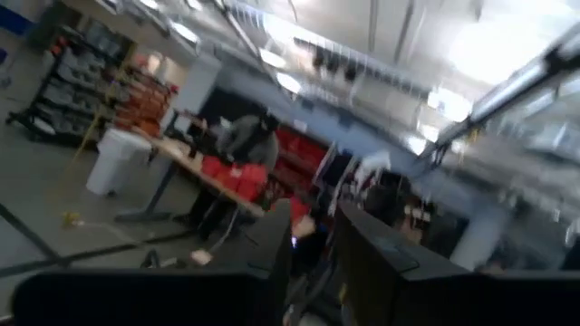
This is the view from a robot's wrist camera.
### Which is nearer to us in this shot, point (227,40) or point (20,244)?
Point (20,244).

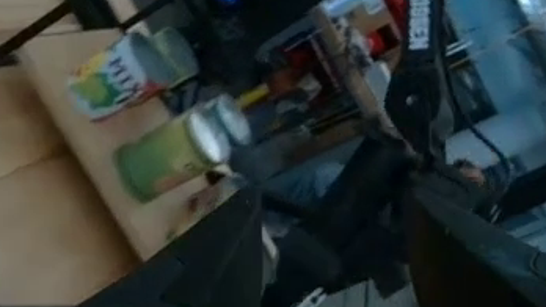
### Which is nearer to us in this shot, point (118,52) or point (540,14)?
Point (118,52).

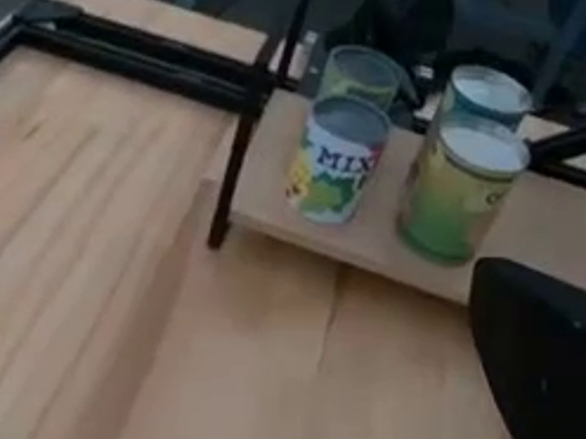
### Which is nearer to us in this shot, point (577,265) or point (502,364)?
Point (502,364).

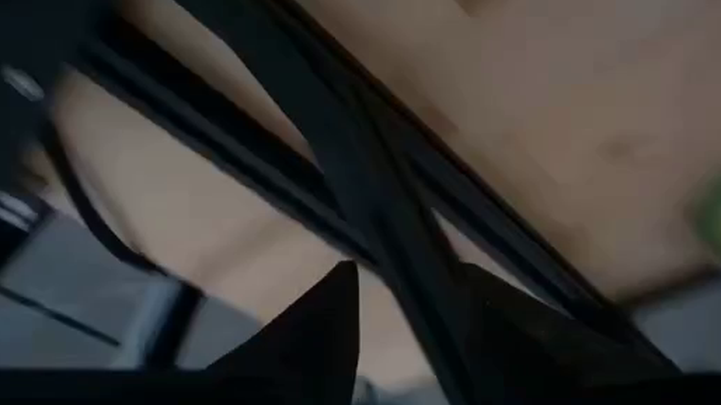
### Which is nearer to us in this shot, point (539,128) or point (434,250)?
Point (434,250).

